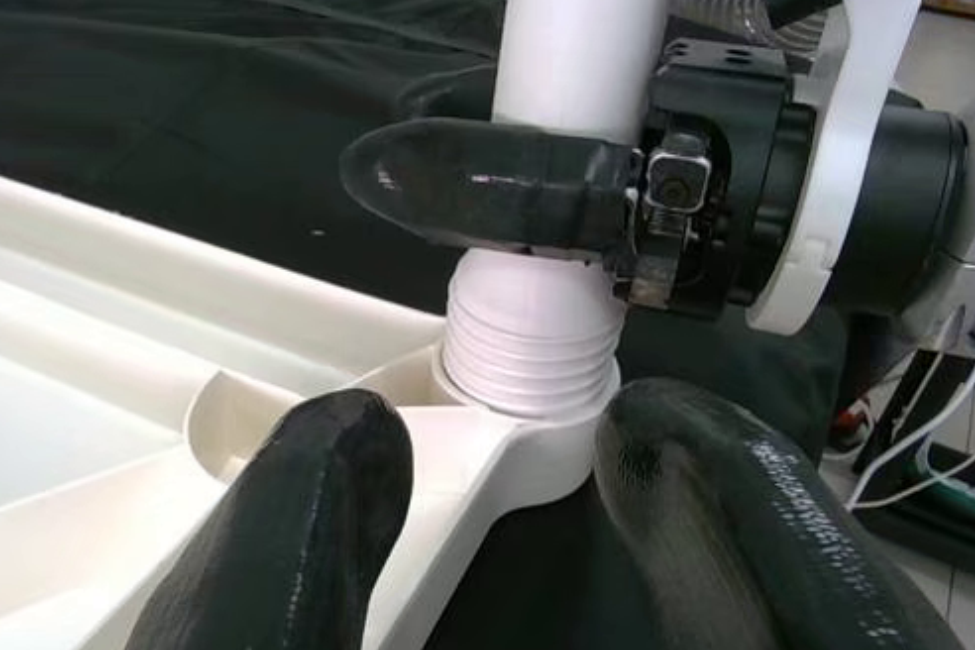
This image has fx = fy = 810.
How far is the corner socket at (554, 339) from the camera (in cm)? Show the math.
True span ≈ 4.6 cm
Edge pixels: (447, 326), (614, 347)
Span in pixels = √((614 − 447)² + (347 − 326)²) = 168 px
Distance from the camera = focal length × true span ÷ span in pixels = 810 × 4.6 ÷ 168 = 22.2 cm
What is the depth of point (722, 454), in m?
0.073
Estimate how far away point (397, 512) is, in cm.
9.4
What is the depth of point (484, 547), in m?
0.224
